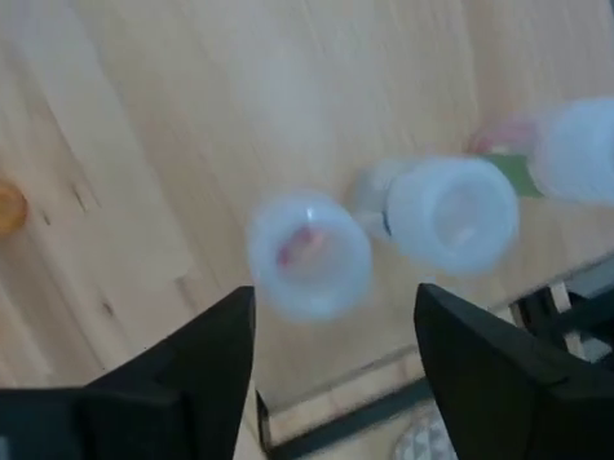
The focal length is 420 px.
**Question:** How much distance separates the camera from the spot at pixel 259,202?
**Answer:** 16.2 centimetres

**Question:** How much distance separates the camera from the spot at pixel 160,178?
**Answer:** 29.7 centimetres

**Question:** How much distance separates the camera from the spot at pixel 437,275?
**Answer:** 17.9 centimetres

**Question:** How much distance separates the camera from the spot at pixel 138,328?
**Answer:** 31.1 centimetres

